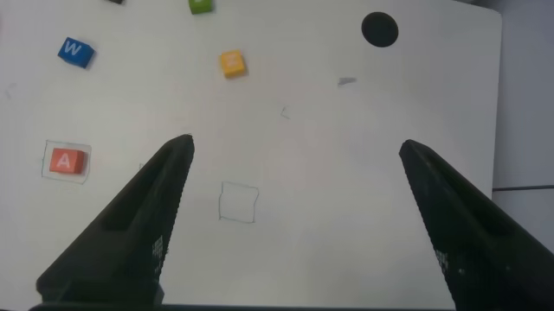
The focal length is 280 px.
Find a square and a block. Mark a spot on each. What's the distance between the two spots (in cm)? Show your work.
Square: pixel (239, 194), depth: about 37.6 cm
Block: pixel (75, 53), depth: about 36.5 cm
Offset across the image: about 28.4 cm
Depth offset = 37.6 - 36.5 = 1.1 cm
Total distance = sqrt(offset across the image^2 + depth offset^2) = sqrt(28.4^2 + 1.1^2) = 28.4 cm
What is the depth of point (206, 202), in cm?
37.0
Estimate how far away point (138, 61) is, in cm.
38.7
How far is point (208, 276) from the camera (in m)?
0.358
